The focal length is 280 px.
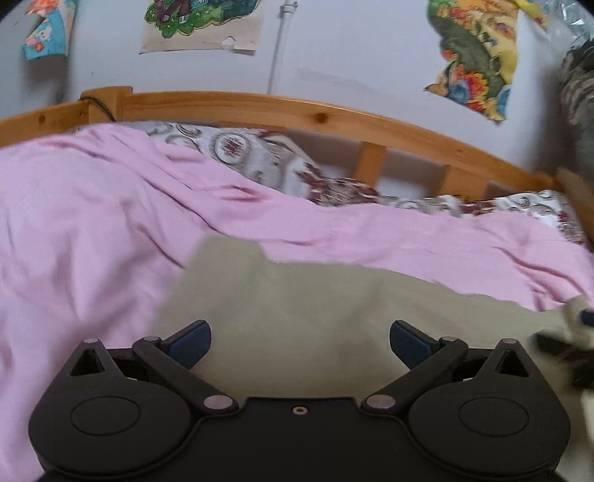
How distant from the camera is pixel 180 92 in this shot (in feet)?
1.280

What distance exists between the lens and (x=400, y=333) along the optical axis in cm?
12.3

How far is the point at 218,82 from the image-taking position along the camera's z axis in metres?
0.437

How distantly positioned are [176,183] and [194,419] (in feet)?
0.865

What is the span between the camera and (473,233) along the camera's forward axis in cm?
39.7

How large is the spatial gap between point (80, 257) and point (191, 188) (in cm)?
15.5

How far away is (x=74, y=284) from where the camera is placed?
0.146 meters

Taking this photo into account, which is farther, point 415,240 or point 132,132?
point 415,240

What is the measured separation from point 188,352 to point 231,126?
1.358 ft

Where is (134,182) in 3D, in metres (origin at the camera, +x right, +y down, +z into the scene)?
(-0.149, -0.065, 0.211)

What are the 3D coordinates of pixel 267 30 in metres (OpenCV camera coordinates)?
(-0.063, -0.418, 0.388)

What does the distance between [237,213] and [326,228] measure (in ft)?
0.381

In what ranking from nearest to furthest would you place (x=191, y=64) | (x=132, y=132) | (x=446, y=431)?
(x=446, y=431)
(x=132, y=132)
(x=191, y=64)

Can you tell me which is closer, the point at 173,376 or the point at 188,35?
the point at 173,376

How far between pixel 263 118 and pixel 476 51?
1.614 ft

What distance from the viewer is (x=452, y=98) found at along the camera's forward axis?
1.493 ft

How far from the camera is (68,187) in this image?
0.167 metres

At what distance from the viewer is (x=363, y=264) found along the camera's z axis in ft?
1.047

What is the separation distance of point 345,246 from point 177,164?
22.8 cm

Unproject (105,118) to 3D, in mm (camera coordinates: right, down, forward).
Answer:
(-358, -251, 367)

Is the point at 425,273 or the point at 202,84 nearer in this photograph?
the point at 425,273

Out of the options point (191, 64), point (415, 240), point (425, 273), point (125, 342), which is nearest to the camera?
point (125, 342)

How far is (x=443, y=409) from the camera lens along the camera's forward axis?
0.052m
